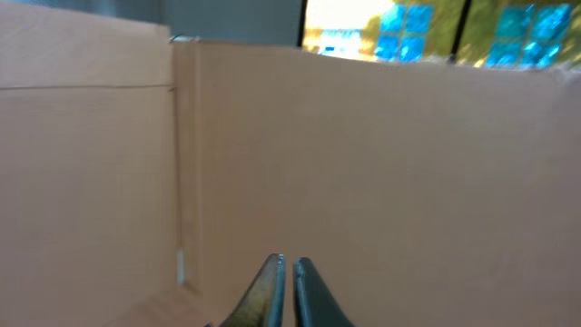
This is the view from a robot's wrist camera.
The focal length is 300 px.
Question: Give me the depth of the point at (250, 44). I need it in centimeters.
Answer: about 59 cm

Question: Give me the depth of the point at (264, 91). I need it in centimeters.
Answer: about 60 cm

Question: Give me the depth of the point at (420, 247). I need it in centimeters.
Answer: about 51 cm

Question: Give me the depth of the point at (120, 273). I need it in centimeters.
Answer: about 81 cm

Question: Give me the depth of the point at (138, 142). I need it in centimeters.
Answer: about 73 cm

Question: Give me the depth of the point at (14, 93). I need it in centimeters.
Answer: about 52 cm

